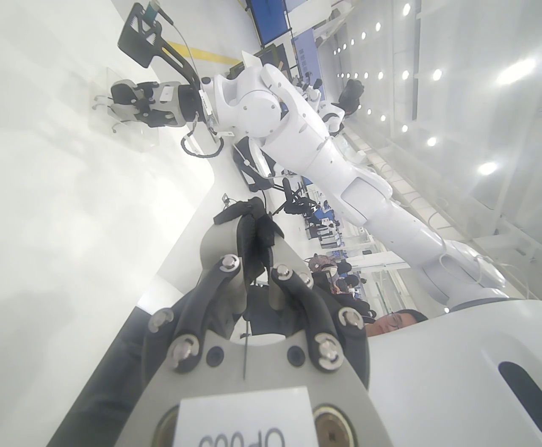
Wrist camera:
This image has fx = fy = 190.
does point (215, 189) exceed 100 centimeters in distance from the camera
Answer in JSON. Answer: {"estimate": true}
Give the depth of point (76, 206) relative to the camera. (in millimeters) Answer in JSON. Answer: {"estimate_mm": 256}
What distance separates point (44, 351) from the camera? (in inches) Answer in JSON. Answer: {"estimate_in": 7.9}
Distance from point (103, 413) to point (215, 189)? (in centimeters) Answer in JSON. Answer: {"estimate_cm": 171.0}
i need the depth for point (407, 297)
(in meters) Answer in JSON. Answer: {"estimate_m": 4.137}
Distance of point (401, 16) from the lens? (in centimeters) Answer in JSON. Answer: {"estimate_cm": 412.5}
